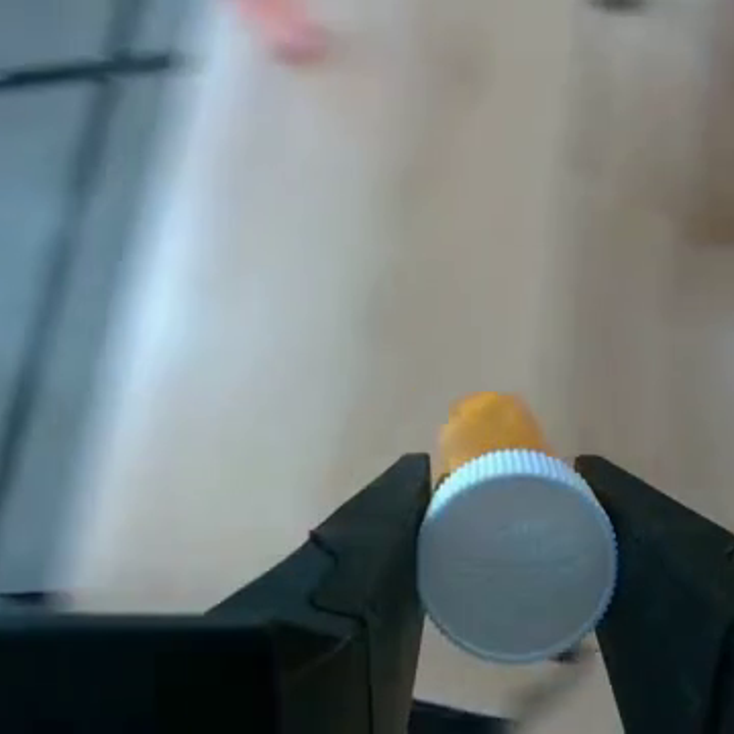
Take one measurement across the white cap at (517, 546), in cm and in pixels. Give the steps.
Physical span ≈ 2.7 cm
Endpoints: (517, 451), (517, 661)
Span in pixels = 661 - 451 = 210 px
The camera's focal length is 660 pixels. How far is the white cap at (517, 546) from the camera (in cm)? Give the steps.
Depth = focal length × physical span / span in pixels = 660 × 2.7 / 210 = 8.5 cm
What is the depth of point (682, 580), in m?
0.068
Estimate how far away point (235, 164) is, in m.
0.339
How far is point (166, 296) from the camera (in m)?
0.331
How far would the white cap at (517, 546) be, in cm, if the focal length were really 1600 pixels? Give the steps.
Depth = focal length × physical span / span in pixels = 1600 × 2.7 / 210 = 20.6 cm
